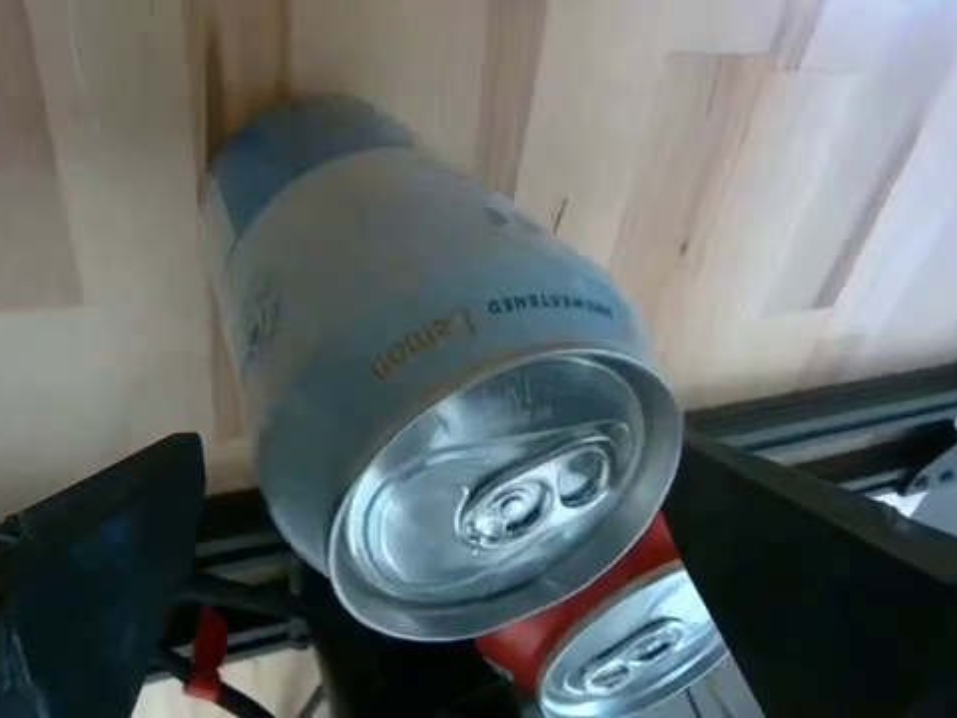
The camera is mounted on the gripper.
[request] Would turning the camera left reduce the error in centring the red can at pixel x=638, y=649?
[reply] No
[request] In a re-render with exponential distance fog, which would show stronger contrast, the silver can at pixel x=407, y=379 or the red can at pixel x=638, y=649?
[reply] The silver can
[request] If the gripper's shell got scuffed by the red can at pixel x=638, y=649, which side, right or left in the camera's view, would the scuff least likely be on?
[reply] Left
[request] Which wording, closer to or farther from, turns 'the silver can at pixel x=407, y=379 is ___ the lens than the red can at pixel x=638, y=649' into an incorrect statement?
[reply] Farther from
